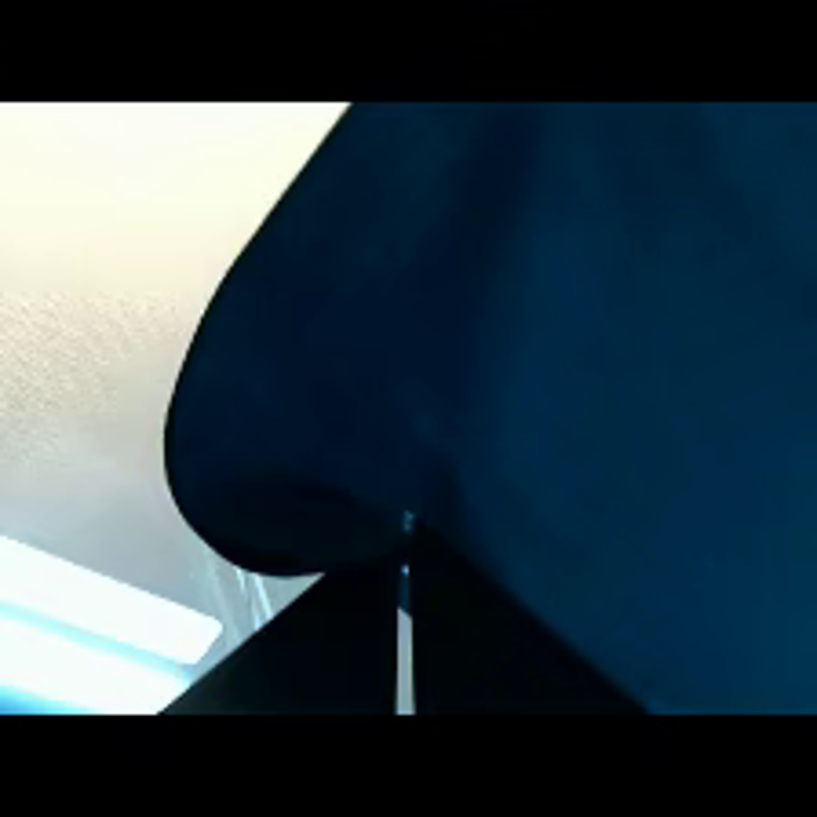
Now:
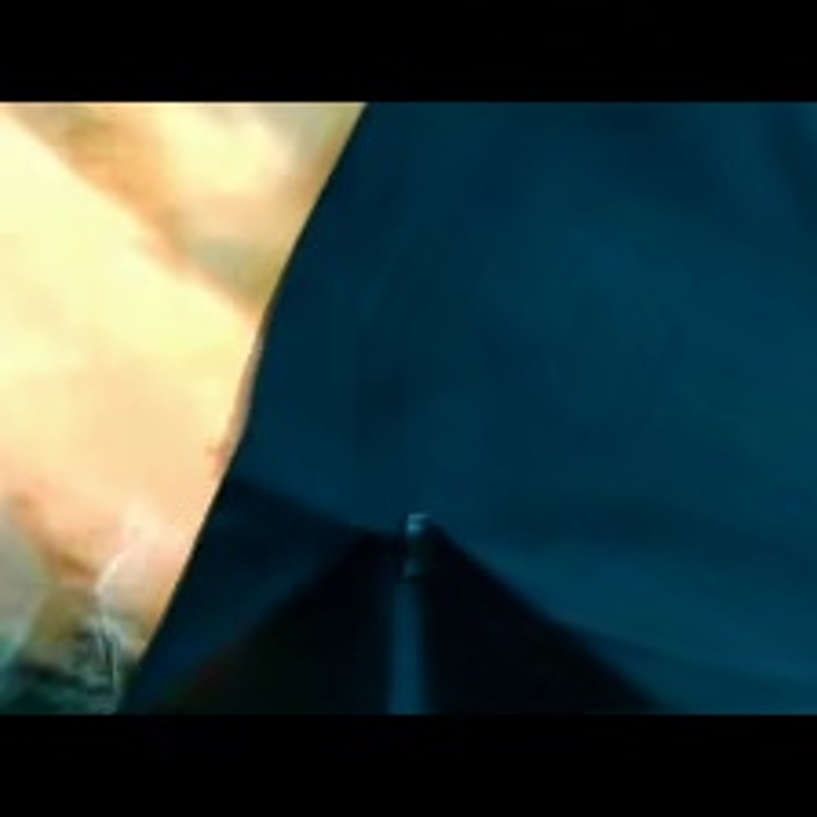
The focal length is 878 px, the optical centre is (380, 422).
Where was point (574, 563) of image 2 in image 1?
out of view
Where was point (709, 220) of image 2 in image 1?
out of view
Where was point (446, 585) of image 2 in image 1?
on the gripper
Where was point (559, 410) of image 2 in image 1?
out of view
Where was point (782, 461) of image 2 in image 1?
out of view
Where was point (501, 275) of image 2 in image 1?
out of view
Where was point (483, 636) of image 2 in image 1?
on the gripper
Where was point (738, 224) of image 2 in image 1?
out of view
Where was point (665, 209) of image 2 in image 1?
out of view
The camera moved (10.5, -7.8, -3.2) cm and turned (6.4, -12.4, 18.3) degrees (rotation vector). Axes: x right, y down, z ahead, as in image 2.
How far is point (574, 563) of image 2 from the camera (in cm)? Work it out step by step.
Same point in image 1: out of view, so can't triangulate
Estimated depth: about 20.1 cm
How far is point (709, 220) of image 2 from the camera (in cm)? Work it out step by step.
Same point in image 1: out of view, so can't triangulate
Estimated depth: about 18.4 cm
